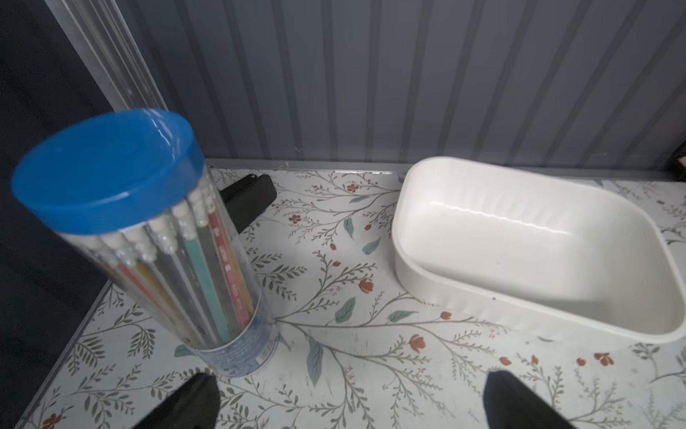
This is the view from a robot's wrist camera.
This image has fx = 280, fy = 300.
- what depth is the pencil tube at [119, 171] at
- 0.115 m.
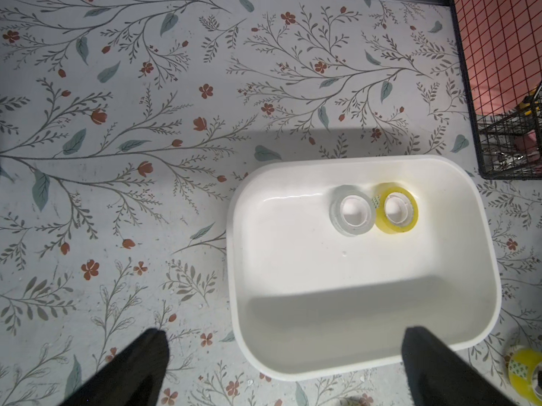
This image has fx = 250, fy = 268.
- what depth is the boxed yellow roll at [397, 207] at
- 0.284 m.
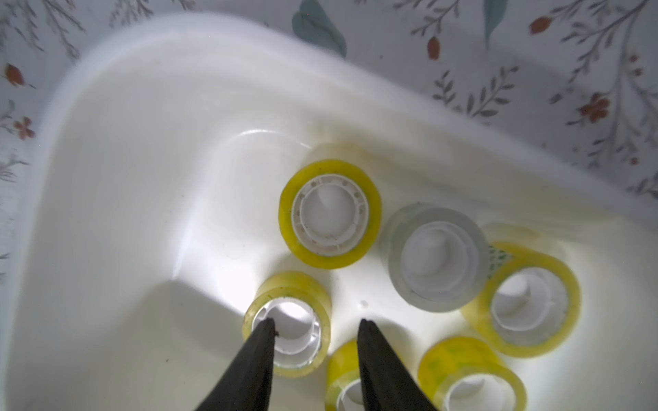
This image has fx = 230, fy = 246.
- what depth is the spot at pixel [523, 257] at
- 0.105 m.
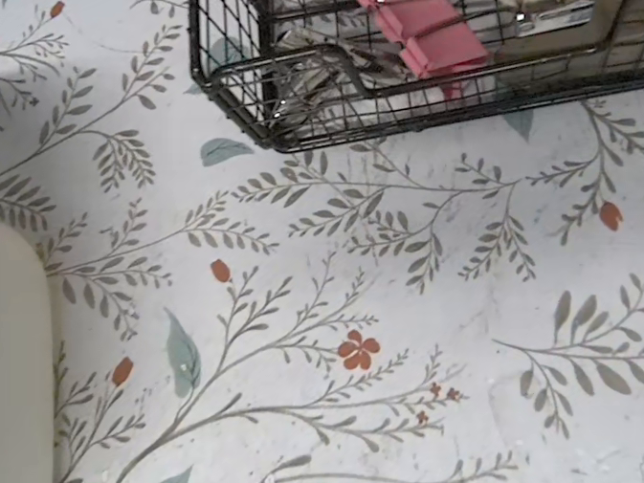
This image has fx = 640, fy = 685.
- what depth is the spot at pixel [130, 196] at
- 0.294 m.
